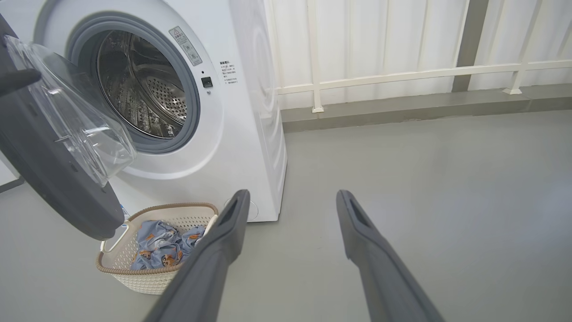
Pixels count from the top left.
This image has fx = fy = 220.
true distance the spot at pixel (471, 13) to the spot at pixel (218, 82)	1350 millimeters
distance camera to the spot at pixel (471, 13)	1059 millimeters
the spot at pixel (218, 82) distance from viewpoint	497 millimeters
